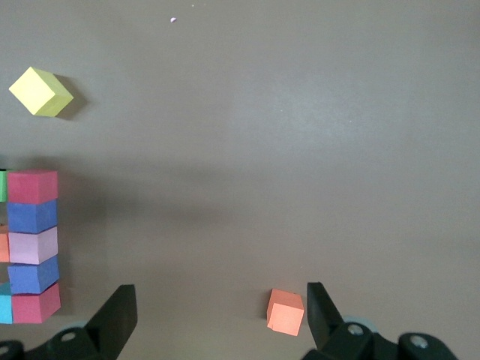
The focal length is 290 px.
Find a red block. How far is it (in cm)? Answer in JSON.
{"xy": [31, 187], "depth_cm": 54.3}
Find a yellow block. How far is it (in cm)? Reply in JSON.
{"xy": [39, 90], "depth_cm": 52.2}
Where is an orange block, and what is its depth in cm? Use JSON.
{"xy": [286, 310], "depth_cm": 57.0}
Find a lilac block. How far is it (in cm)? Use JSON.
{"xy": [28, 247], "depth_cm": 57.1}
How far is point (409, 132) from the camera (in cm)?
56.3
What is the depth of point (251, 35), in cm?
55.0
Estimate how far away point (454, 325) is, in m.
0.619
